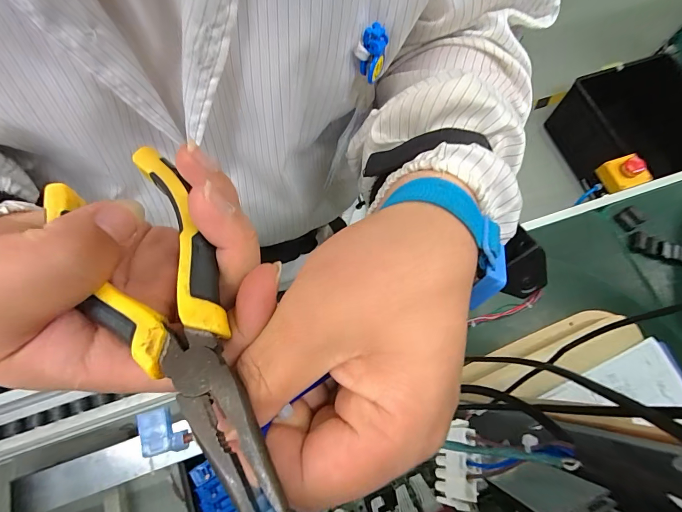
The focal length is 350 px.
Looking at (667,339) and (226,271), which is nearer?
(226,271)

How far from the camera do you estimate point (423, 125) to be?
0.189 m

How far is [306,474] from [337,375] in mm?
32

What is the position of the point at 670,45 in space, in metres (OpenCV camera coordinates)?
(1.113, -0.711, 1.197)

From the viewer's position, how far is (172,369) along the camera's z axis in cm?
11.9

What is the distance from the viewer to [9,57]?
187 millimetres

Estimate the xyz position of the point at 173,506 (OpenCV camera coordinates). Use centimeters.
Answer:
(-48.8, 72.7, 103.1)

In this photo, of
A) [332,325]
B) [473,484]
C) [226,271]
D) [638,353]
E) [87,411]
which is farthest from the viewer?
[87,411]

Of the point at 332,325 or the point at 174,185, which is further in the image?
the point at 174,185

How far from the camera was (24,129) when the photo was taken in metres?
0.203

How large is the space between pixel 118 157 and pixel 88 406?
22.88 inches

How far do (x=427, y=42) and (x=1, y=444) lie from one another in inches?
33.52

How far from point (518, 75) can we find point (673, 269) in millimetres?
684

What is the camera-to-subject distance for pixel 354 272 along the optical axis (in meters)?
0.118

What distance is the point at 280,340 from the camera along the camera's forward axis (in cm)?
11.7

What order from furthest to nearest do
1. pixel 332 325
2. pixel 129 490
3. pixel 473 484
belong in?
1. pixel 129 490
2. pixel 473 484
3. pixel 332 325

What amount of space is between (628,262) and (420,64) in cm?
66.2

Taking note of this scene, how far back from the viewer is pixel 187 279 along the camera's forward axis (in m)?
0.130

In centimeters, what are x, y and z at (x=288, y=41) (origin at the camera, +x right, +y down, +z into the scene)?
(-3.4, -13.8, 22.7)

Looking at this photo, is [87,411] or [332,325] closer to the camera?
[332,325]

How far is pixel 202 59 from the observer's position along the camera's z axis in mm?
184

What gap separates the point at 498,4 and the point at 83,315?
0.275 meters

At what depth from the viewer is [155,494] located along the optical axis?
40.09 inches
